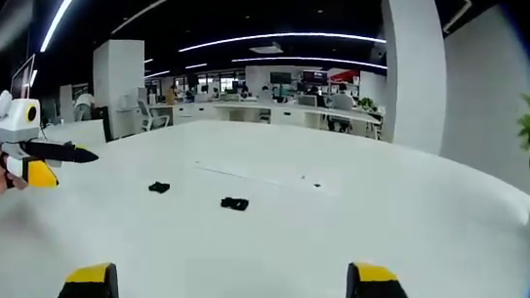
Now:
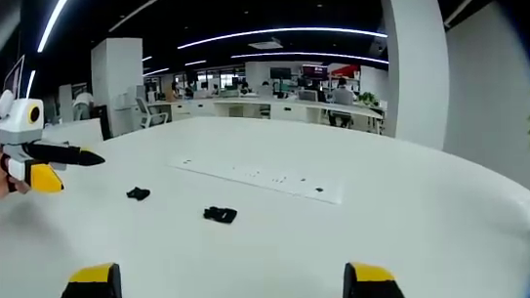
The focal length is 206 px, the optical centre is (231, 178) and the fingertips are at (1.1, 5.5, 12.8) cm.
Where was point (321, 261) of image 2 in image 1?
[325, 257]
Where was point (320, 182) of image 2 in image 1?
[321, 180]
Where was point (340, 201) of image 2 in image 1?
[339, 198]
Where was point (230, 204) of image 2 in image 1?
[243, 197]
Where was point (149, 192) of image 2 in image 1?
[169, 186]
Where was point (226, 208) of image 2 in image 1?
[239, 199]
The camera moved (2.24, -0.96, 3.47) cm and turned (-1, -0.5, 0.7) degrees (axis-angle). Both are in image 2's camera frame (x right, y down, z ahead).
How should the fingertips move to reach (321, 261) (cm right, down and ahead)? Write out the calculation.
In image 1: (325, 257)
Lens distortion: too large to triangulate
Depth by eye ≈ 14.3 cm
Right of the camera ≈ 7.2 cm
Down from the camera ≈ 6.6 cm
Offset = (right, down, depth) - fingertips = (7.2, 6.6, 14.3) - (1.1, 5.5, 12.8) = (6.1, 1.1, 1.5) cm
Would closing now pinch that exact spot? no
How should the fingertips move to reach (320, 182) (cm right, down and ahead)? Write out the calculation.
In image 1: (321, 180)
Lens distortion: small
Without the rotation = (321, 180) rotated by (1, 0.5, -0.7) degrees = (323, 175)
Disparity in y = 175 - 182 = -7 px, too small to triangulate
Depth by eye ≈ 27.0 cm
Right of the camera ≈ 12.5 cm
Down from the camera ≈ 0.5 cm
Offset = (right, down, depth) - fingertips = (12.5, 0.5, 27.0) - (1.1, 5.5, 12.8) = (11.4, -5.0, 14.2) cm
Would closing now pinch that exact spot? no
